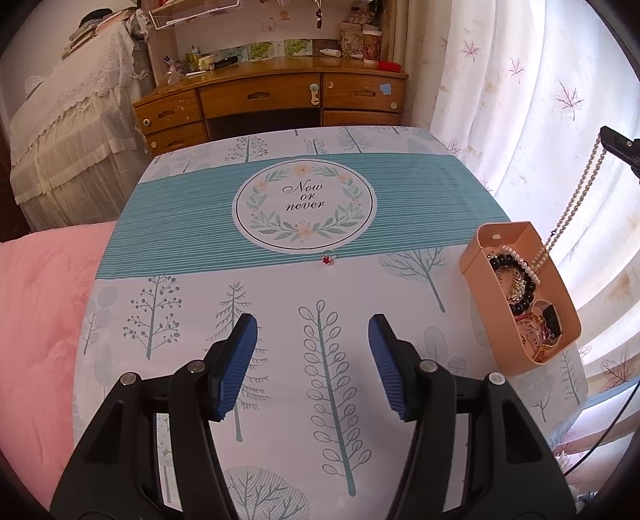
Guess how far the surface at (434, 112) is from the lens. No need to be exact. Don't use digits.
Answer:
Sixty-one centimetres.
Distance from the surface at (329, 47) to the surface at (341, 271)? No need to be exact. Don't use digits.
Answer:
One hundred forty centimetres.
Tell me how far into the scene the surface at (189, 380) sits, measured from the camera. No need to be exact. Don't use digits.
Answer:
Seven centimetres.
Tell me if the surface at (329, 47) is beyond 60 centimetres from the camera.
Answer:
Yes.
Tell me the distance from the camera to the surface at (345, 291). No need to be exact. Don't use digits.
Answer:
Twenty-five centimetres.
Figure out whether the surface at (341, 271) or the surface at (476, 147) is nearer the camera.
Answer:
The surface at (341, 271).
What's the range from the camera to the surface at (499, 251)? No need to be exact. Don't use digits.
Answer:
Twenty-seven centimetres.
